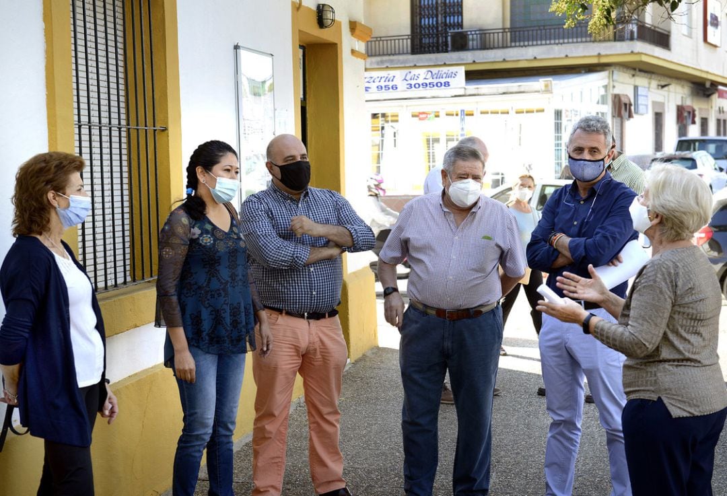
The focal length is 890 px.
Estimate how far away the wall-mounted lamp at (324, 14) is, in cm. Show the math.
Edges: (325, 3), (325, 29)
Physical span ≈ 22.6 cm
Apparent span = 29 - 3 = 26 px
Distance = focal length * physical span / apparent span = 890 * 22.6 / 26 = 773.6 cm
